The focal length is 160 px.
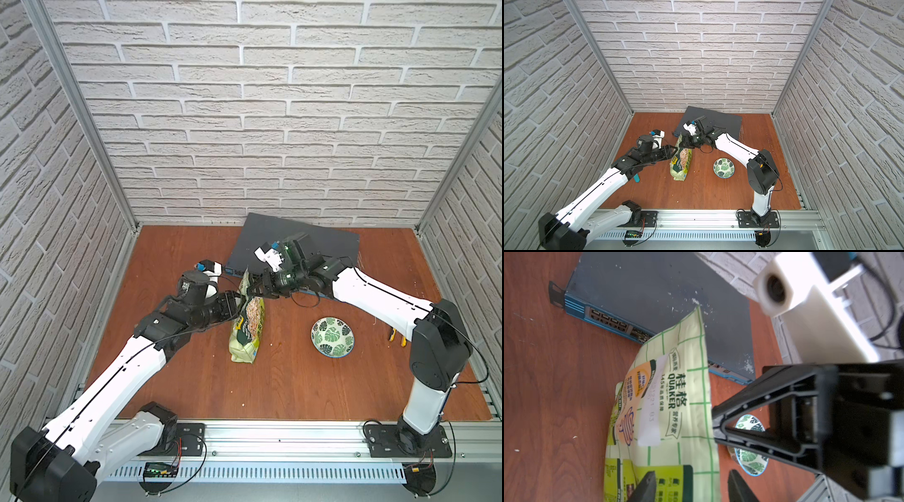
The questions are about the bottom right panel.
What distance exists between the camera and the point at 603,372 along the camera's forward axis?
0.841 ft

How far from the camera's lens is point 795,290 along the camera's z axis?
0.341 ft

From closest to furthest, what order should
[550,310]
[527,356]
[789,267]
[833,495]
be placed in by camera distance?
[789,267]
[527,356]
[550,310]
[833,495]

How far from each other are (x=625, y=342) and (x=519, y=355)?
0.14 meters

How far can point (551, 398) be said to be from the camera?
20.5 centimetres

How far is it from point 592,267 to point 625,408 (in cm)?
24.2

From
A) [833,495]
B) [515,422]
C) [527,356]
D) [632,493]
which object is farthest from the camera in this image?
[833,495]

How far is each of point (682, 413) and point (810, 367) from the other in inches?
3.46

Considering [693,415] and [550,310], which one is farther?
[550,310]

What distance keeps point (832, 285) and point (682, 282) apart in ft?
1.12

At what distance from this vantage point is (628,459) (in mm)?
138

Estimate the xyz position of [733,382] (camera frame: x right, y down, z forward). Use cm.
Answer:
(8.2, 1.7, 46.0)

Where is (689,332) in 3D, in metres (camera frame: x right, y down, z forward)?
(-0.012, -0.031, 0.122)

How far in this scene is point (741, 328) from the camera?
1.583 feet

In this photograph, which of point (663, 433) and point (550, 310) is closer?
point (663, 433)

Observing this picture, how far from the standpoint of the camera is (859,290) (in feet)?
1.80

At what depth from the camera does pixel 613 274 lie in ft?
0.90

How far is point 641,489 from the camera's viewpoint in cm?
7.3

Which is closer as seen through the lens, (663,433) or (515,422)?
(663,433)

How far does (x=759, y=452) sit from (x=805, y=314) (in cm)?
9.7

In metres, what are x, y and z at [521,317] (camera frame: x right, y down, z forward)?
(-0.257, -0.078, 0.210)

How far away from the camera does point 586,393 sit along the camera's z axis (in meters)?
0.23

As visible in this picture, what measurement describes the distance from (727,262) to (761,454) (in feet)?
2.00
